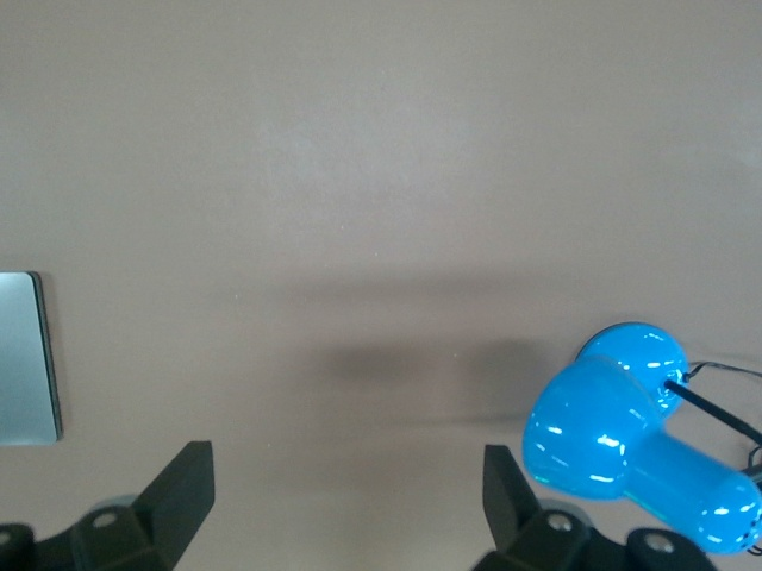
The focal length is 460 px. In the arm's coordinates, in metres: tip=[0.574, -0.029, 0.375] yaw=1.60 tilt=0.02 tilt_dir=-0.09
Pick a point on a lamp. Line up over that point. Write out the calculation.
Lamp: pixel (597, 440)
Going straight down, the gripper lands at: (372, 294)
Error right in the image ≈ 0.158 m
Error up in the image ≈ -0.069 m
Image right, in the arm's axes = (cos(yaw), sin(yaw)) = (cos(1.60), sin(1.60)) = (-0.029, 1.000)
Image up, in the arm's axes = (-sin(yaw), cos(yaw)) = (-1.000, -0.029)
Move = error right × image right + error up × image up = 0.158 × (-0.029, 1.000) + (-0.069) × (-1.000, -0.029) = (0.064, 0.160) m
Goal = tip + move = (0.574, -0.029) + (0.064, 0.160) = (0.638, 0.131) m
Distance to move = √(0.064² + 0.160²) = 0.172 m
Lined up already (within 0.02 m)? 0.172 ≥ 0.02, so no
